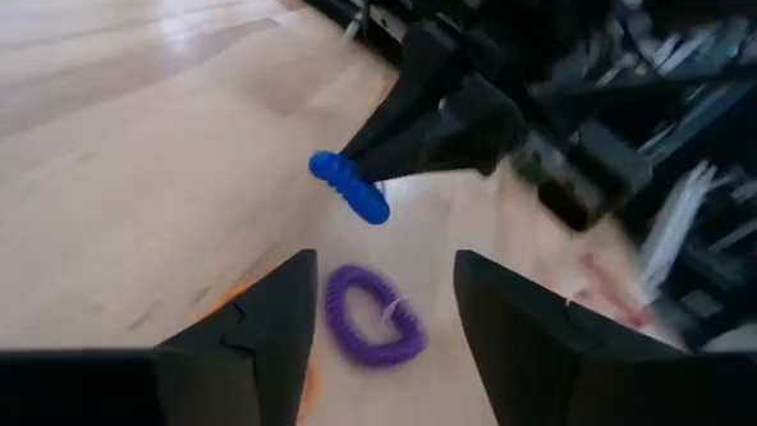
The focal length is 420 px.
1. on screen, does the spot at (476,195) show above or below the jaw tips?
above
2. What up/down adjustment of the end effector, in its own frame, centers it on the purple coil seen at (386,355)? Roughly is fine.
7 centimeters down
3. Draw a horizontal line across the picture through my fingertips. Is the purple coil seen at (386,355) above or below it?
below
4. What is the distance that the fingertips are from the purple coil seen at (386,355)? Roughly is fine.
9 centimeters
